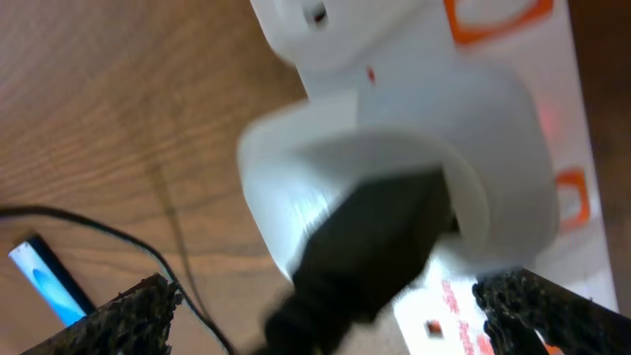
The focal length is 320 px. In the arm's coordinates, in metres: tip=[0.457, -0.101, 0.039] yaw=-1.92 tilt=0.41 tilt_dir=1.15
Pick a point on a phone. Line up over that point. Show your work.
Phone: at (32, 255)
Spot straight below the gripper: (360, 215)
Offset right in the picture ≈ -0.306 m
Offset up in the picture ≈ -0.115 m
Picture right, in the arm's axes = (cos(yaw), sin(yaw)) = (cos(-1.92), sin(-1.92)) = (-0.342, -0.940)
Picture up, in the arm's axes = (-sin(yaw), cos(yaw)) = (0.940, -0.342)
Move = offset right · picture right + offset up · picture up = -0.306 · (-0.342, -0.940) + (-0.115) · (0.940, -0.342) = (-0.003, 0.327) m
Goal = tip + move = (0.457, -0.101) + (-0.003, 0.327) = (0.454, 0.226) m
Length of the move = √((-0.003)² + 0.327²) = 0.327 m
Lined up to begin with (within 0.02 m)? 0.327 ≥ 0.02, so no
